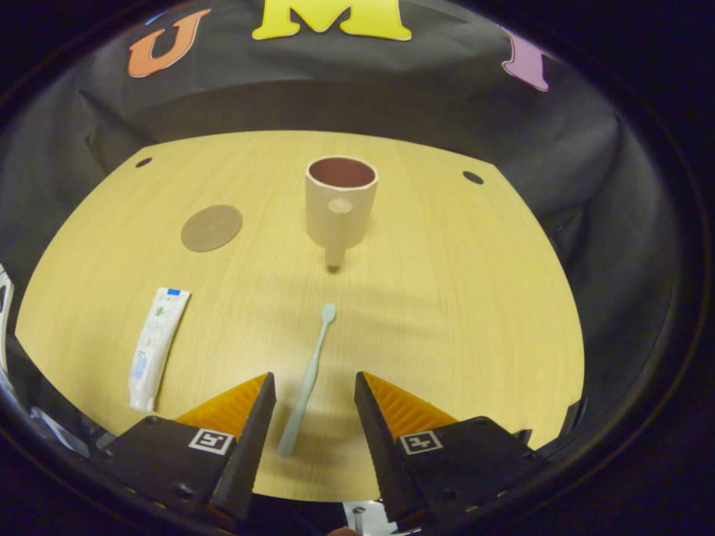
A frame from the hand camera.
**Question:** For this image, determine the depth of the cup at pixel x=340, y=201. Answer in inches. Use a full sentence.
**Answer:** The cup at pixel x=340, y=201 is at a depth of 7.9 in.

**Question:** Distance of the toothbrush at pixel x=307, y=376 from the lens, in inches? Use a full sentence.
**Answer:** The distance from the camera to the toothbrush at pixel x=307, y=376 comes out to 7.4 in.

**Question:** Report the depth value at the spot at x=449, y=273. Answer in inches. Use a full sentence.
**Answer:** The camera is separated from the spot at x=449, y=273 by 11.5 in.

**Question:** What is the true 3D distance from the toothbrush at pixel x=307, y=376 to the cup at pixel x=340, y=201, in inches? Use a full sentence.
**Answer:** From the toothbrush at pixel x=307, y=376 to the cup at pixel x=340, y=201 it is 6.9 in.

